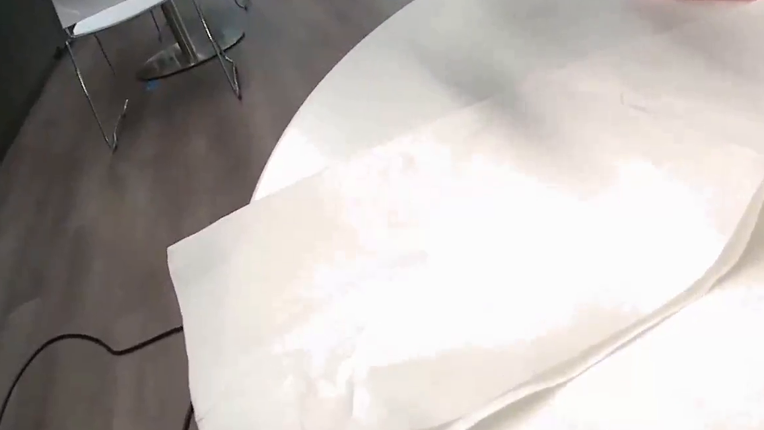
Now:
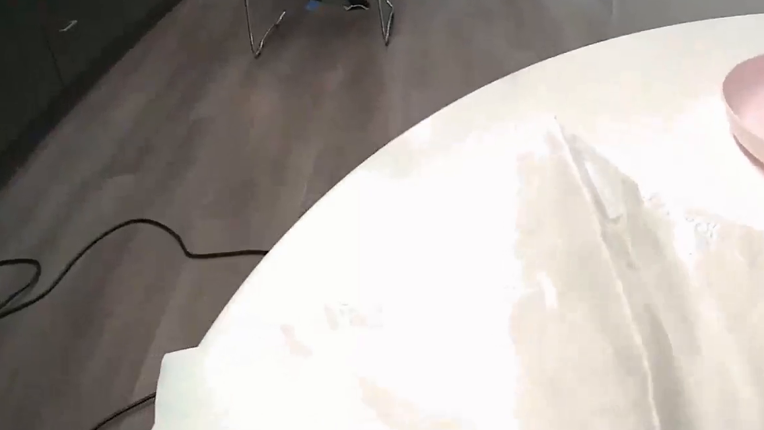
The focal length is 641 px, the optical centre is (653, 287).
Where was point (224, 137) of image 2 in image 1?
[110, 234]
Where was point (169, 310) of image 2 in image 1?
[118, 409]
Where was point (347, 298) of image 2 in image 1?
[362, 157]
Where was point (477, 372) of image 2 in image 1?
[505, 161]
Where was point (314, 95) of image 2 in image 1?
[185, 167]
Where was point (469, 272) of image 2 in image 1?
[460, 113]
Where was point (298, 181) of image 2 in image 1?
hidden
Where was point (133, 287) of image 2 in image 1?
[74, 402]
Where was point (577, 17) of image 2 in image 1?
hidden
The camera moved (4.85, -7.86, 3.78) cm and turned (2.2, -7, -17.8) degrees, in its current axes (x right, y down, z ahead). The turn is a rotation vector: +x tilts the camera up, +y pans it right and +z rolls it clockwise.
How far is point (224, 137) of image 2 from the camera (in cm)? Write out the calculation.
In image 1: (110, 234)
Lens distortion: too large to triangulate
Estimated depth ≈ 197.4 cm
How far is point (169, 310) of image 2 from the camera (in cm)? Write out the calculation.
In image 1: (118, 409)
Lens distortion: too large to triangulate
Estimated depth ≈ 133.0 cm
